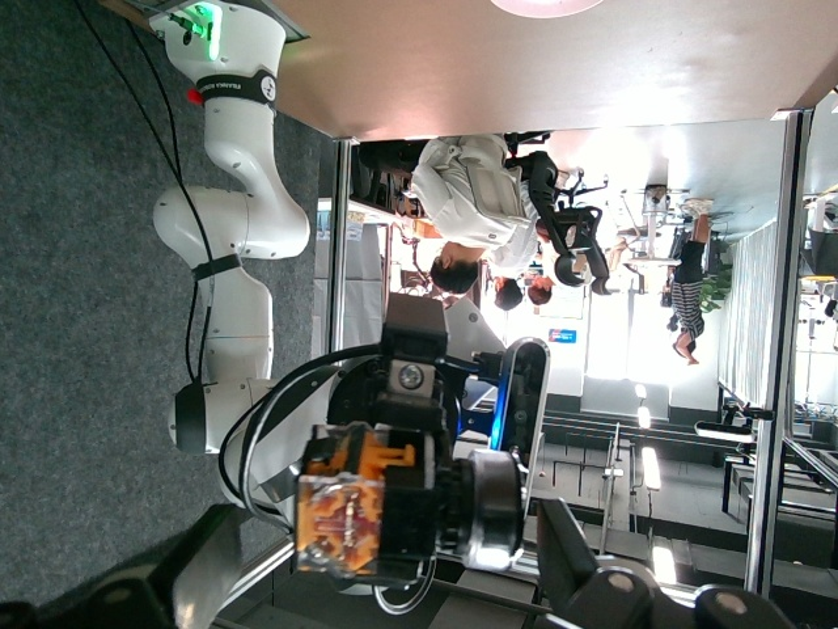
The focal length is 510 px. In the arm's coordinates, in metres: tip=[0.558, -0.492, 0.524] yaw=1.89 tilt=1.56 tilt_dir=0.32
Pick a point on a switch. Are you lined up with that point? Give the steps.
Switch: pixel (373, 503)
Where the gripper would land if lowered straight down: above the image
Gap right in the image ≈ -0.007 m
Gap up in the image ≈ -0.008 m
Image right, in the arm's axes = (cos(yaw), sin(yaw)) = (cos(1.89), sin(1.89)) = (-0.314, 0.949)
Image up, in the arm's axes = (-sin(yaw), cos(yaw)) = (-0.949, -0.314)
Move = gap right * image right + gap up * image up = -0.007 * (-0.314, 0.949) + (-0.008) * (-0.949, -0.314) = (0.010, -0.004) m
Goal = tip + move = (0.558, -0.492) + (0.010, -0.004) = (0.568, -0.496) m
Length of the move = sqrt(0.010^2 + (-0.004)^2) = 0.011 m
Lined up (within 0.02 m)? 0.011 < 0.02, so yes
